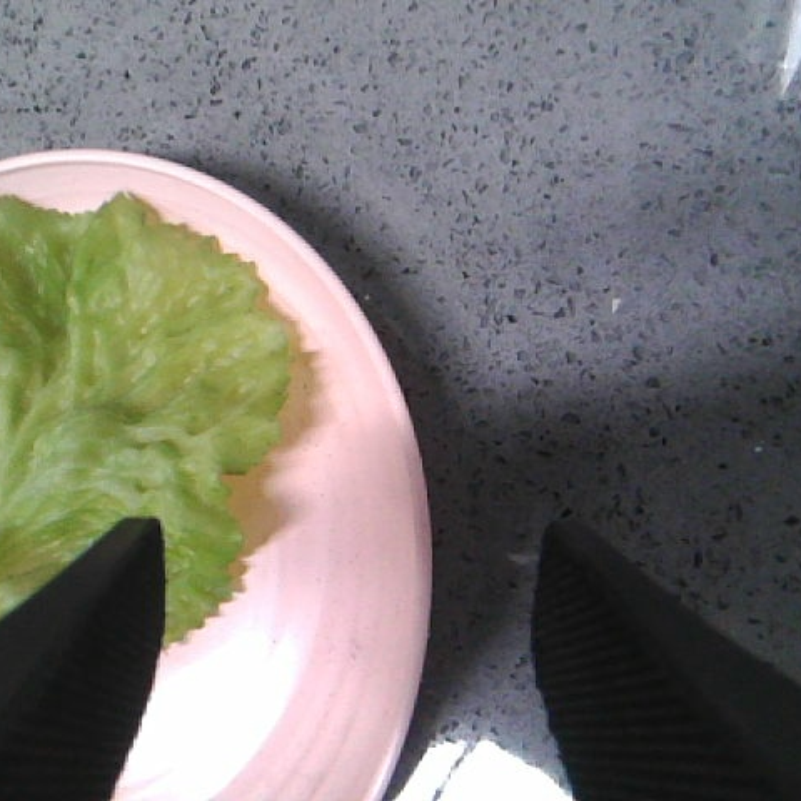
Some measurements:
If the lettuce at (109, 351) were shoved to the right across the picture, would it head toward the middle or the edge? the middle
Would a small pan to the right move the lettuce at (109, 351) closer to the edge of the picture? yes
